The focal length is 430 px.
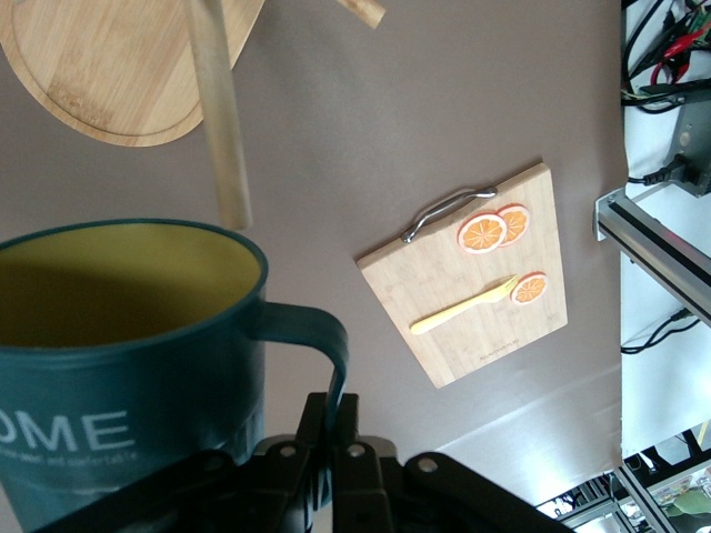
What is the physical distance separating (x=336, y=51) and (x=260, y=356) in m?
0.301

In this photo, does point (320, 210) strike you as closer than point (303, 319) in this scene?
No

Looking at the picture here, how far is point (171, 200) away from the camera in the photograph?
0.391 metres

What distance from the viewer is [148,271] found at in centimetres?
15.7

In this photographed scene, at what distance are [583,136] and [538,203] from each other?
0.281 ft

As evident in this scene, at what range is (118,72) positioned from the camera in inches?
12.06

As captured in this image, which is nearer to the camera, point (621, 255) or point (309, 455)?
point (309, 455)

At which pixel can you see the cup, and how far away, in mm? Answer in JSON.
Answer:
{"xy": [122, 366], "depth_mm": 90}

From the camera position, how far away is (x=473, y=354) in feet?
2.225

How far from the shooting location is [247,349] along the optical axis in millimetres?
114

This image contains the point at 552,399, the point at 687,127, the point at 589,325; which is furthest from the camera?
the point at 552,399

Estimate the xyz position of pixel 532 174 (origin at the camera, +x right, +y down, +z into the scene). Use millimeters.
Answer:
(191, -106, 473)

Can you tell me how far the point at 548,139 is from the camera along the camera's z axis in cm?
46.2

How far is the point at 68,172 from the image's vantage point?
350 millimetres

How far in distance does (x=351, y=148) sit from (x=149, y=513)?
1.175ft

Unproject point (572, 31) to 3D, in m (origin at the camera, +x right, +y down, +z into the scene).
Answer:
(0.196, -0.219, 0.390)

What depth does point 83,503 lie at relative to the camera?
0.346 feet

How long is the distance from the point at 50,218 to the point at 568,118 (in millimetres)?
509
